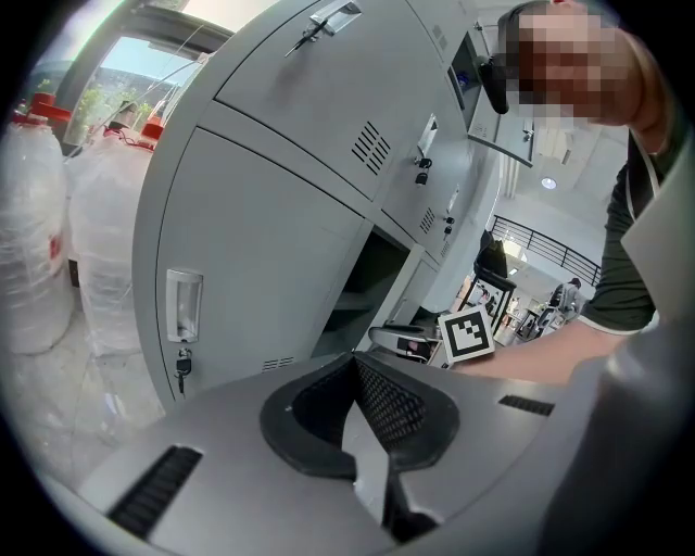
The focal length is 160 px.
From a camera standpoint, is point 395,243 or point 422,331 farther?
point 395,243

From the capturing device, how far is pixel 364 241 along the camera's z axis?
0.307m

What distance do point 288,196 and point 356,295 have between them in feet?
1.400

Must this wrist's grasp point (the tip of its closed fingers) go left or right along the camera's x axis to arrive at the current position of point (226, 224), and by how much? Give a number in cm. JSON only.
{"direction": "left", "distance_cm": 14.4}

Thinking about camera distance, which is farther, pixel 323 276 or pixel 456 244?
pixel 456 244

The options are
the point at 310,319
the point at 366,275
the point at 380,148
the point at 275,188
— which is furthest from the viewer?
the point at 366,275

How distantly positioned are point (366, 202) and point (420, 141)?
20.3cm

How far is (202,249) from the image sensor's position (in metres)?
0.143

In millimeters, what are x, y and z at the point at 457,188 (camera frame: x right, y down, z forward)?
(391, -321, 492)

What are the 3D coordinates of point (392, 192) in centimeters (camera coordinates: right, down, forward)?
(8.2, -16.4, 29.5)

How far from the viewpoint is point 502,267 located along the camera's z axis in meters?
1.103

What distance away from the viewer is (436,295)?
29.77 inches

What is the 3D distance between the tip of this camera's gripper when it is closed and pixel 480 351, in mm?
178

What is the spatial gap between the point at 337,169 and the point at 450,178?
0.431 m

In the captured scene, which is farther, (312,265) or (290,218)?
(312,265)

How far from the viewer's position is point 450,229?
1.645 feet

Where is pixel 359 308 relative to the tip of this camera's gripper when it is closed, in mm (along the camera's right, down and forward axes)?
(23, 53, 410)

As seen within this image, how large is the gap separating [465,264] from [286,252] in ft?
3.064

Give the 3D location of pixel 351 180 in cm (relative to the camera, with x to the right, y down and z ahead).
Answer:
(0.1, -14.5, 22.7)

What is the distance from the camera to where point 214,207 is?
0.442 feet

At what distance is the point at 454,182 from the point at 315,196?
1.702 ft

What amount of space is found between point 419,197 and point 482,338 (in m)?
0.335

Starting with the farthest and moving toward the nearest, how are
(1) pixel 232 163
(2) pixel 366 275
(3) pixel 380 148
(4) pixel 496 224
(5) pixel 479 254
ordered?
(4) pixel 496 224
(5) pixel 479 254
(2) pixel 366 275
(3) pixel 380 148
(1) pixel 232 163

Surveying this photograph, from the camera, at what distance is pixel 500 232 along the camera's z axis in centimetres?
517.3

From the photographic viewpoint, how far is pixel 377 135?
0.212 m

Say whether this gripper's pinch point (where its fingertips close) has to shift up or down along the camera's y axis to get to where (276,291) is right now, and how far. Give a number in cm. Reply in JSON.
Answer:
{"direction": "up", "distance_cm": 3.0}

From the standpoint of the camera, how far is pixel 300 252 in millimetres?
229
